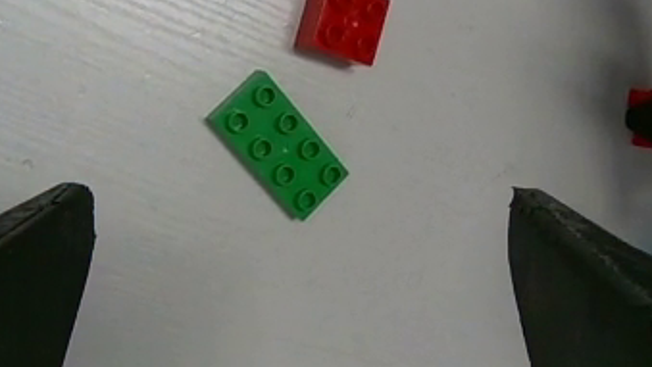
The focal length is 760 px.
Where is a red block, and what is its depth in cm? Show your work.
Location: (345, 16)
Endpoints: (305, 10), (381, 31)
Apparent size = sqrt((381 - 305)^2 + (31 - 10)^2) = 79 px
Actual size ≈ 3.5 cm
Distance = focal length * actual size / apparent size = 760 * 3.5 / 79 = 33.7 cm
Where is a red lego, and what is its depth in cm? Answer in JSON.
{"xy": [639, 97], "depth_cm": 42.5}
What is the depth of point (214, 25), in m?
0.322
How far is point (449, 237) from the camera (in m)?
0.384
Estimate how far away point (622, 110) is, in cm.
42.8
